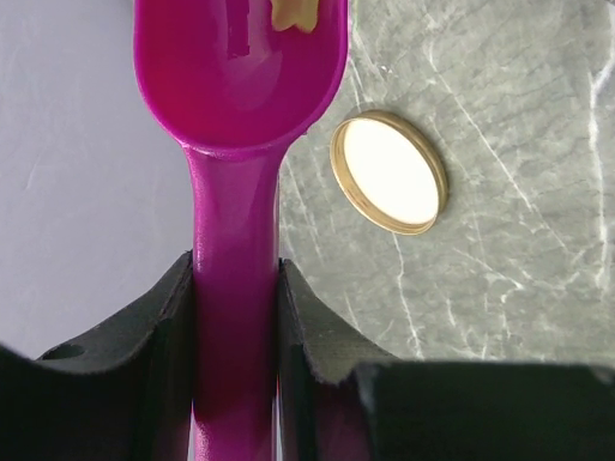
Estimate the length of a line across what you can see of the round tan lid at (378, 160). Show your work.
Real span ~ 8.4 cm
Endpoints: (341, 123), (435, 217)
Span in pixels = sqrt((435 - 341)**2 + (217 - 123)**2) = 133 px
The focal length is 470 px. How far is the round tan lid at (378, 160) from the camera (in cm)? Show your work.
Distance = focal length * real span / span in pixels = 470 * 8.4 / 133 = 29.7 cm
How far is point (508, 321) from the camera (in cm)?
29.5
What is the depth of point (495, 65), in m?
0.209
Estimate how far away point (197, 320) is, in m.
0.116
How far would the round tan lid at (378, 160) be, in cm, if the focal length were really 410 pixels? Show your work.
Distance = focal length * real span / span in pixels = 410 * 8.4 / 133 = 25.9 cm
